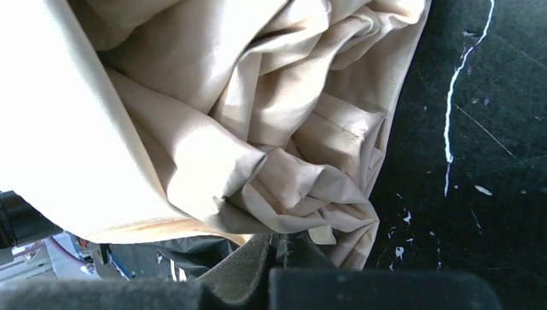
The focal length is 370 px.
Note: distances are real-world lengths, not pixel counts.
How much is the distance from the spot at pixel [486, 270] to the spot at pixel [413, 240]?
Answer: 0.9 inches
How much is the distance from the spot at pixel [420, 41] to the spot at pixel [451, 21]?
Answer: 0.4 inches
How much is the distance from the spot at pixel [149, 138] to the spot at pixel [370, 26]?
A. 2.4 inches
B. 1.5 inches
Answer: A
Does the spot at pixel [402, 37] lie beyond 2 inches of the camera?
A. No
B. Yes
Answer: B
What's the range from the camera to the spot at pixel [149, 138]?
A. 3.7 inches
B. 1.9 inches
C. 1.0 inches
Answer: A
